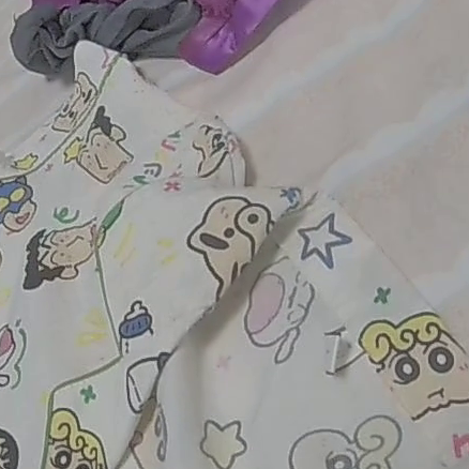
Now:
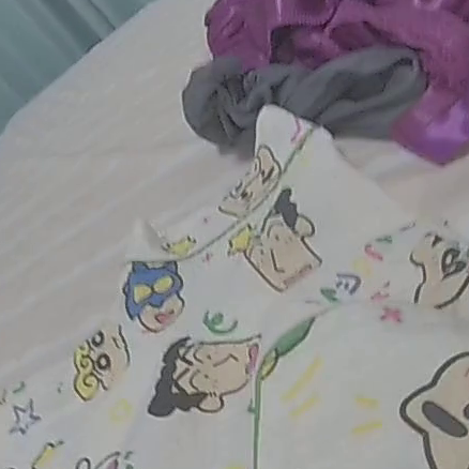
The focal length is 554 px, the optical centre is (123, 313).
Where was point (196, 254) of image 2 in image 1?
[39, 167]
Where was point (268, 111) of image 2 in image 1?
[82, 45]
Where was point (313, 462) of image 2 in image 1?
[141, 290]
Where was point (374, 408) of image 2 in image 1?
[171, 246]
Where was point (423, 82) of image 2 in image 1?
[198, 13]
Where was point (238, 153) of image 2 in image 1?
[62, 79]
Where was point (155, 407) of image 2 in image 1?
[28, 283]
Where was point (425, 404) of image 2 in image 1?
[201, 235]
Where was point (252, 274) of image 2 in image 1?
[84, 175]
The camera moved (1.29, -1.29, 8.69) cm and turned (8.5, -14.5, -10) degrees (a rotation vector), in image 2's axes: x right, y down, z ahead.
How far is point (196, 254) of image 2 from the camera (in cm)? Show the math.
Same point in image 1: (39, 167)
Lens distortion: small
Without the rotation = (39, 167) rotated by (-8.5, 14.5, 10) degrees = (199, 252)
Parallax in x = 199 − 196 = 3 px, too small to triangulate
Depth ≈ 33.1 cm
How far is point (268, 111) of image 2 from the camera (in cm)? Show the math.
Same point in image 1: (82, 45)
Lens distortion: too large to triangulate
Depth ≈ 31.7 cm
